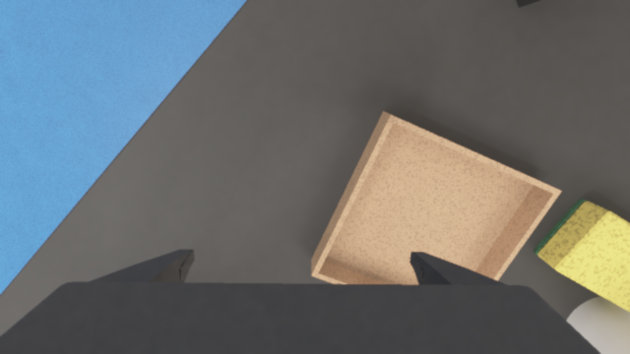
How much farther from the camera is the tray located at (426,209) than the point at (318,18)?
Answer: 5.1 centimetres.
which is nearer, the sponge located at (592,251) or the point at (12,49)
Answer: The sponge located at (592,251).
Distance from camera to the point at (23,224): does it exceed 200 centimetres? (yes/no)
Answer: No.
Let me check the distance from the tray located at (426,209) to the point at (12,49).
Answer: 139.2 centimetres.
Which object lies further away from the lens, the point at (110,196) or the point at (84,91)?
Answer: The point at (84,91).
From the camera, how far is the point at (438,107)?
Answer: 28.1 centimetres.
